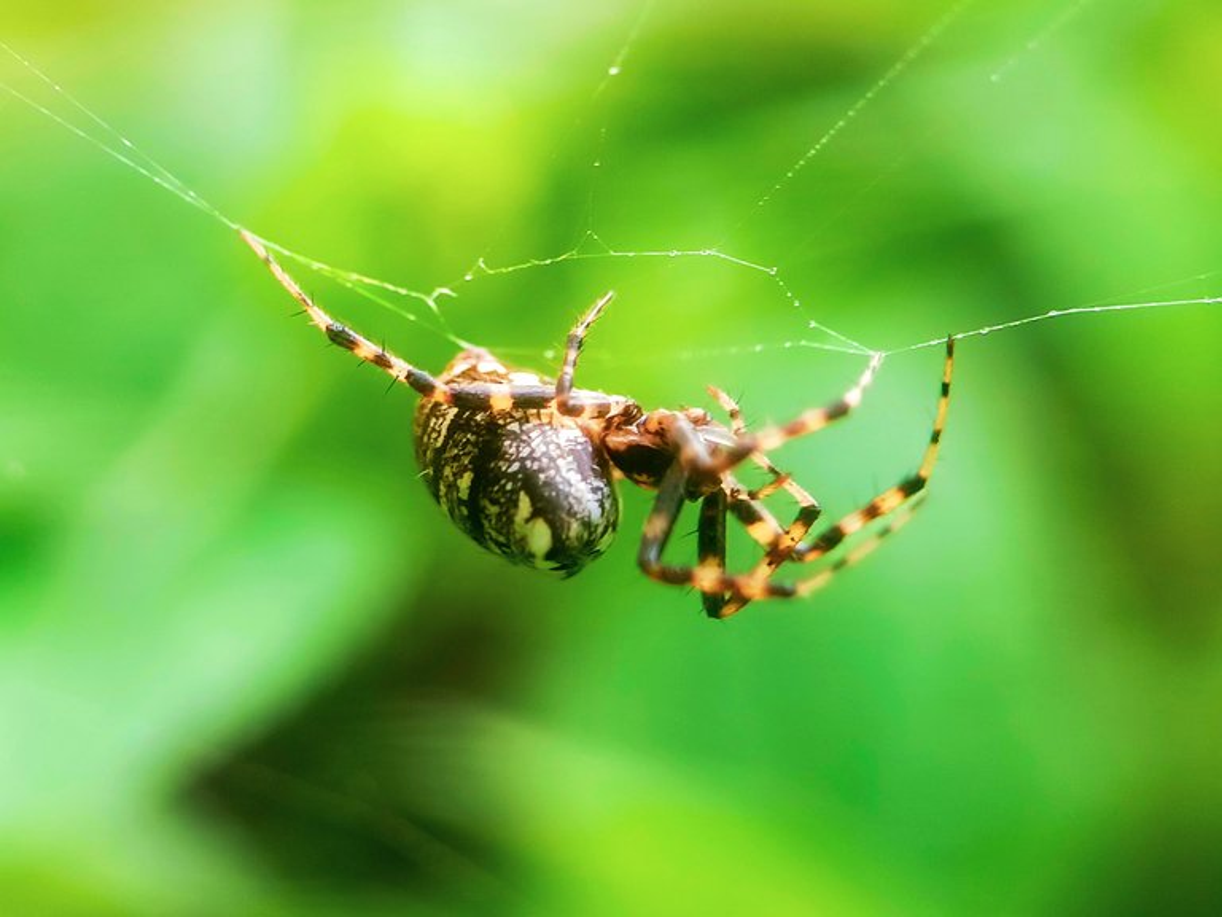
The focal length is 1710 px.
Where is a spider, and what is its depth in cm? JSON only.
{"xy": [595, 441], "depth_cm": 6.4}
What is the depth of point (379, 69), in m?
0.066
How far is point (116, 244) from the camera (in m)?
0.068
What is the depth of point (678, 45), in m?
0.068
